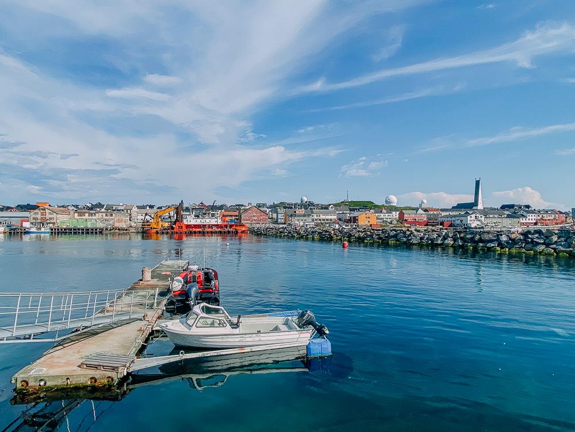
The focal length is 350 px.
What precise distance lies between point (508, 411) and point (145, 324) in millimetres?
15342

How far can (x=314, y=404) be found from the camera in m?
11.4

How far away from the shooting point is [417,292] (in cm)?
2797

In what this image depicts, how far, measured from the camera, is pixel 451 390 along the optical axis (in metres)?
12.3

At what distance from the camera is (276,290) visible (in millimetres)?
29047

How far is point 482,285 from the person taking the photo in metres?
30.7

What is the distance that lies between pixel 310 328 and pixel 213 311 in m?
5.23

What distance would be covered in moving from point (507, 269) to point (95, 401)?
1701 inches

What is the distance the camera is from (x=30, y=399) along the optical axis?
11.1 m

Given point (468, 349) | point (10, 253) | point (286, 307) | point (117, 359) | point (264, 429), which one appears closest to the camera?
point (264, 429)

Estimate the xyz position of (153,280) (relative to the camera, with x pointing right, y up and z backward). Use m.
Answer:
(-11.21, -5.35, -29.03)

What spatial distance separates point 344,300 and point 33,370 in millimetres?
18496

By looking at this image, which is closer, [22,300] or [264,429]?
[264,429]

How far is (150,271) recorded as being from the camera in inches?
1172

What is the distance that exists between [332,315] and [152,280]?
1604 cm

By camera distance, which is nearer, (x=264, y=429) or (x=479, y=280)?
(x=264, y=429)

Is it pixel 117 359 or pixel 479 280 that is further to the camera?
pixel 479 280

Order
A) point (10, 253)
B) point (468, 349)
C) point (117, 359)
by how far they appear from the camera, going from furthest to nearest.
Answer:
point (10, 253), point (468, 349), point (117, 359)

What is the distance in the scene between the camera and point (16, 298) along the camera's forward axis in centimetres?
2591

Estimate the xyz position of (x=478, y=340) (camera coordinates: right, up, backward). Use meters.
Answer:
(9.43, -6.11, -17.14)

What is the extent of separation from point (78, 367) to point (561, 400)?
53.6 feet

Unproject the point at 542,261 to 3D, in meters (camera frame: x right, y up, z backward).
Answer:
(34.41, -6.17, -46.91)

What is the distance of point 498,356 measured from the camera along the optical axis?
15188mm
